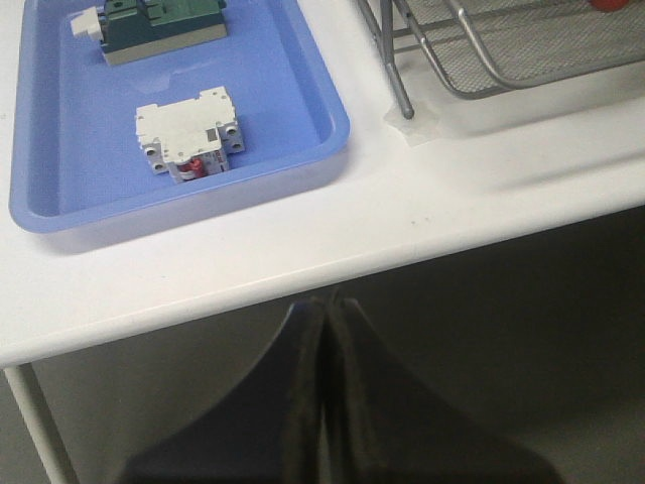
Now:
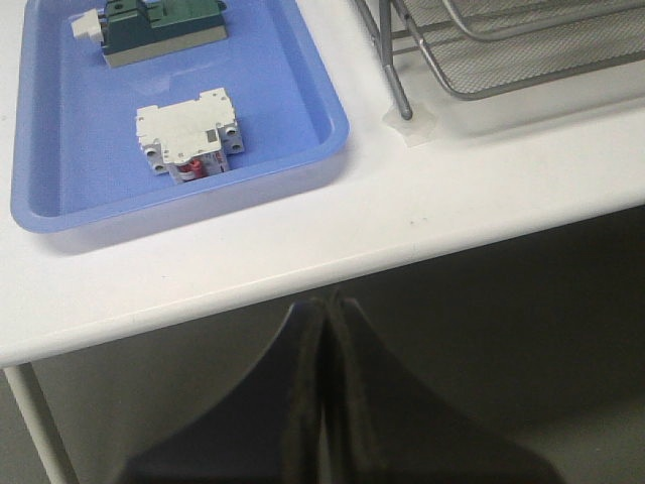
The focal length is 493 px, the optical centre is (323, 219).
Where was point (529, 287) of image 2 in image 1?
[529, 286]
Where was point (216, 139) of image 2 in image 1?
[216, 138]
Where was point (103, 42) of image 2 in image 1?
[102, 41]
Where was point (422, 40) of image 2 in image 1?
[424, 39]
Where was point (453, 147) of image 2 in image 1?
[454, 146]
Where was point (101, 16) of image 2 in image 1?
[100, 14]
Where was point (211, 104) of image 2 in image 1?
[211, 103]
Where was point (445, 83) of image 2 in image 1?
[447, 82]
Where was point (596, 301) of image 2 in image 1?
[596, 300]
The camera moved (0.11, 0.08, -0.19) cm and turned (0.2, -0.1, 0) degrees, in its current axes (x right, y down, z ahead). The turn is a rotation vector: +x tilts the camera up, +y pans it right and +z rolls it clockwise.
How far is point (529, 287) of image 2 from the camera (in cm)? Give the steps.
In image 1: (529, 286)
Lens distortion: small
With the camera's turn undone = (529, 286) rotated by (-0.2, 0.1, 0) degrees = (530, 288)
Shift in x = 530 − 529 = 1 px, too small to triangulate
Depth ≈ 99.7 cm
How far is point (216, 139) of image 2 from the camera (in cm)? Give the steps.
In image 1: (216, 138)
Lens distortion: small
With the camera's turn undone = (216, 138) rotated by (-0.2, 0.1, 0) degrees = (217, 140)
Shift in x = 217 − 216 = 1 px, too small to triangulate
Depth ≈ 37.7 cm
